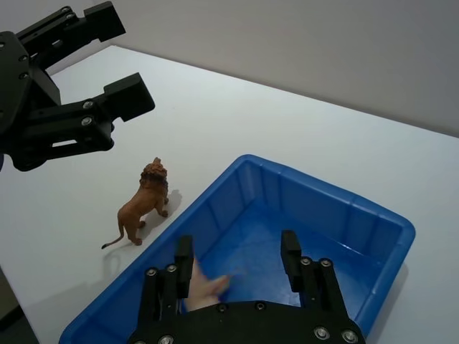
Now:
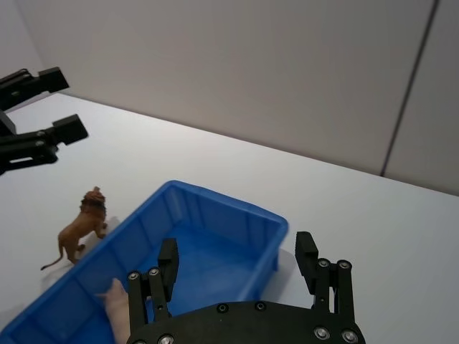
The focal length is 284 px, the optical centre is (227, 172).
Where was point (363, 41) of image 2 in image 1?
out of view
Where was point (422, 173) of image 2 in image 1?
out of view
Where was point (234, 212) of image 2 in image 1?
[331, 202]
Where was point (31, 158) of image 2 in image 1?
[76, 142]
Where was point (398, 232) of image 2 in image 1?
out of view
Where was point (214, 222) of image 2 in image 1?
[298, 209]
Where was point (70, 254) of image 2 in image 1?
[131, 234]
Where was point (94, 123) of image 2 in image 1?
[150, 79]
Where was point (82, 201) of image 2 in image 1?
[141, 175]
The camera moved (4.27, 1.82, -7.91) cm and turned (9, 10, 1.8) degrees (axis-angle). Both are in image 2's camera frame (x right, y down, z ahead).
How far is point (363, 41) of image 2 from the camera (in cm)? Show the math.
Match in image 1: out of view, so can't triangulate
Estimated depth: about 37.8 cm
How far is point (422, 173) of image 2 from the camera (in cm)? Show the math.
Match in image 1: out of view, so can't triangulate
Estimated depth: about 43.4 cm
